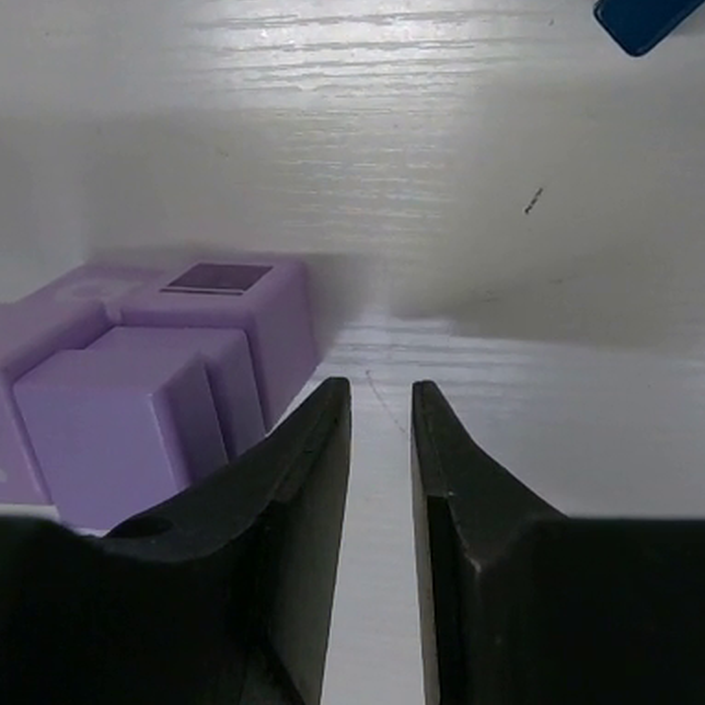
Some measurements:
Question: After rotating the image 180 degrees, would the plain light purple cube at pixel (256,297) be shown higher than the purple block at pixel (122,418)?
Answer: no

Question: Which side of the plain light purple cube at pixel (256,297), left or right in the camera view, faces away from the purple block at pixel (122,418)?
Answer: right

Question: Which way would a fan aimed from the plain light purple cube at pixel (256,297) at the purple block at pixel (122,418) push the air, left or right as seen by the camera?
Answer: left

